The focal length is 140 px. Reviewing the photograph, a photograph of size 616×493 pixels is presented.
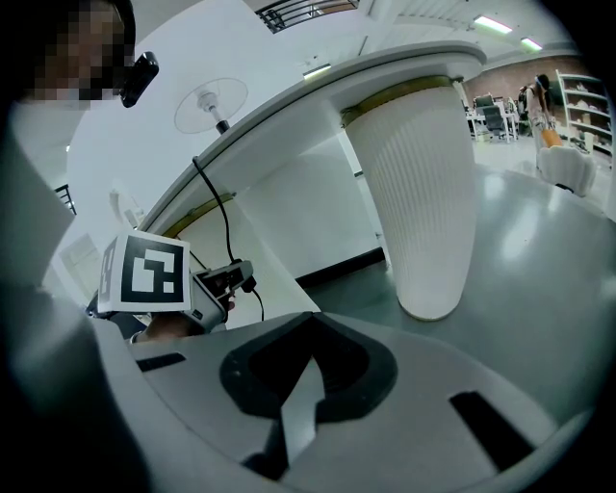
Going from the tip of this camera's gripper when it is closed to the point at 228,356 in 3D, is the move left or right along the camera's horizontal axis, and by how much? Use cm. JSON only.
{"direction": "left", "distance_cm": 3.1}

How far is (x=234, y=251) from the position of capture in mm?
384

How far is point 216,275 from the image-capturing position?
0.153 metres

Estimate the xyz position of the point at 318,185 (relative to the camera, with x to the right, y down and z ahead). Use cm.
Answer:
(2.9, -27.6, 66.4)

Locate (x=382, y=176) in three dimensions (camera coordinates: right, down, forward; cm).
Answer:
(14.6, -13.8, 26.9)

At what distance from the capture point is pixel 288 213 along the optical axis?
29.15 inches

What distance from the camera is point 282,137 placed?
0.723 ft

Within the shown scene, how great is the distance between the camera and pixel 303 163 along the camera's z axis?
619 millimetres

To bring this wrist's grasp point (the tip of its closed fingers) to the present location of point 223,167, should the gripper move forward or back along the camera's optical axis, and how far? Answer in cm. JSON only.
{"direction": "forward", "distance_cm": 8.1}

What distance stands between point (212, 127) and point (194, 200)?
12.33 inches

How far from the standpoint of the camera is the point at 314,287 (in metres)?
0.935

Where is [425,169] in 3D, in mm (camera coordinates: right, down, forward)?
(202, -131, 204)

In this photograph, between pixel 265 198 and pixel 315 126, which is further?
pixel 265 198

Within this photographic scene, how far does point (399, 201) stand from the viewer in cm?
27.3

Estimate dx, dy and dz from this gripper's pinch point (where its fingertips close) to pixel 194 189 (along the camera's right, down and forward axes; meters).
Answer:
(-0.176, -0.138, 0.078)

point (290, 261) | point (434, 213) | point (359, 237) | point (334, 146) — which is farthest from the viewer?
point (290, 261)

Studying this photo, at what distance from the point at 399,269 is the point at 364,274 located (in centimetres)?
42.1

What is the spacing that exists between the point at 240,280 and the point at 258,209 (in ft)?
2.056

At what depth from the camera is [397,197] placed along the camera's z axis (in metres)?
0.273

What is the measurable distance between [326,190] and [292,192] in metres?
0.168

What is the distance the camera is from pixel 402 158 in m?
0.213

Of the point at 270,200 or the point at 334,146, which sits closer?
the point at 334,146

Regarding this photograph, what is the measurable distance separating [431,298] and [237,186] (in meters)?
0.737

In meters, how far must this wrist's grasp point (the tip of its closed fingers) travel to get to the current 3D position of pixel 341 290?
0.761

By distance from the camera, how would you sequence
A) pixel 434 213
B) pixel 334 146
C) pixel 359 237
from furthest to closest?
1. pixel 359 237
2. pixel 334 146
3. pixel 434 213

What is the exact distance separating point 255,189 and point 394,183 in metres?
0.640

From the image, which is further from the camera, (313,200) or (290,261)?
(290,261)
